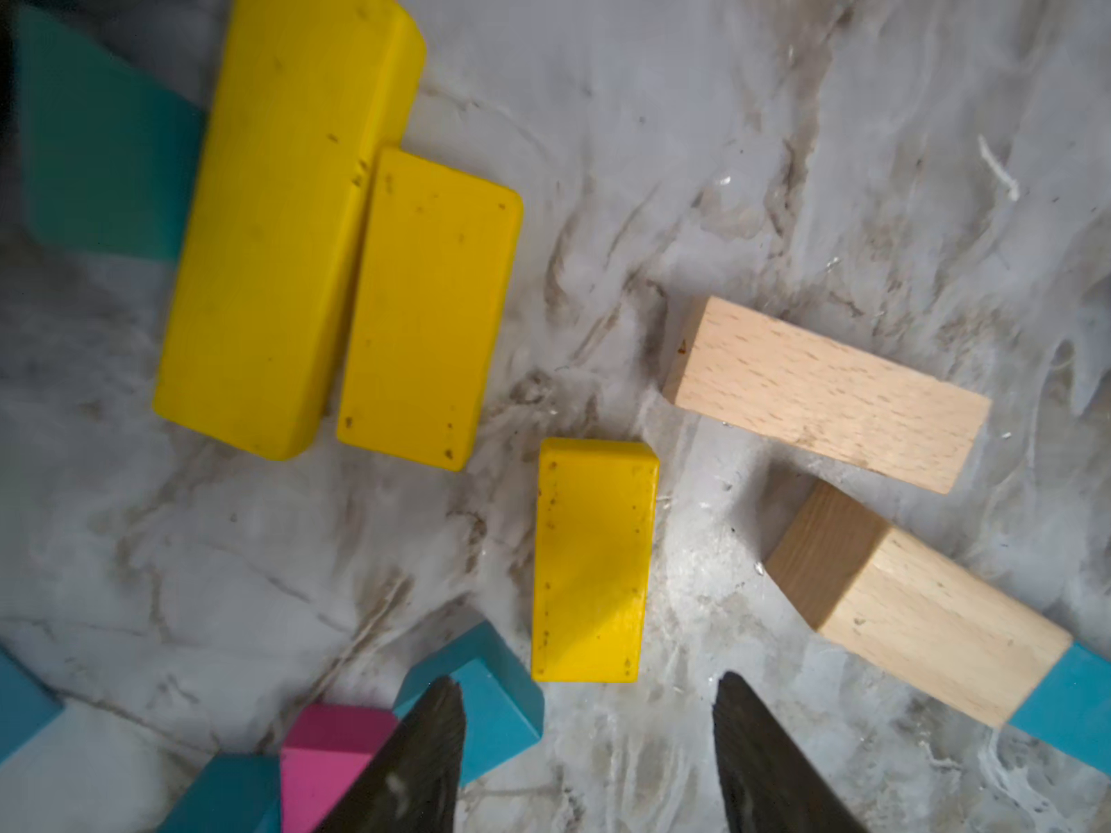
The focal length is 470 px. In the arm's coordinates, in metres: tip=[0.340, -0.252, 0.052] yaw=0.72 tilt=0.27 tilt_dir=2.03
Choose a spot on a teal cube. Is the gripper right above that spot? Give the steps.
Teal cube: pixel (503, 695)
Where the gripper would land: (583, 623)
Offset right in the picture ≈ -0.021 m
Offset up in the picture ≈ -0.018 m
Picture right, in the arm's axes = (cos(yaw), sin(yaw)) = (cos(0.72), sin(0.72)) = (0.752, 0.659)
Picture up, in the arm's axes = (-sin(yaw), cos(yaw)) = (-0.659, 0.752)
Move = offset right · picture right + offset up · picture up = -0.021 · (0.752, 0.659) + (-0.018) · (-0.659, 0.752) = (-0.004, -0.027) m
Target = tip + move = (0.340, -0.252) + (-0.004, -0.027) = (0.336, -0.279) m
Distance to move = √((-0.004)² + (-0.027)²) = 0.027 m
Lined up (within 0.02 m)? 0.027 ≥ 0.02, so no
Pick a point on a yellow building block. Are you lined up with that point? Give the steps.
Yellow building block: pixel (595, 475)
Where the gripper would land: (583, 623)
Offset right in the picture ≈ 0.003 m
Offset up in the picture ≈ 0.037 m
Picture right, in the arm's axes = (cos(yaw), sin(yaw)) = (cos(0.72), sin(0.72)) = (0.752, 0.659)
Picture up, in the arm's axes = (-sin(yaw), cos(yaw)) = (-0.659, 0.752)
Move = offset right · picture right + offset up · picture up = 0.003 · (0.752, 0.659) + 0.037 · (-0.659, 0.752) = (-0.022, 0.030) m
Target = tip + move = (0.340, -0.252) + (-0.022, 0.030) = (0.318, -0.222) m
Distance to move = √((-0.022)² + 0.030²) = 0.037 m
Lined up (within 0.02 m)? 0.037 ≥ 0.02, so no
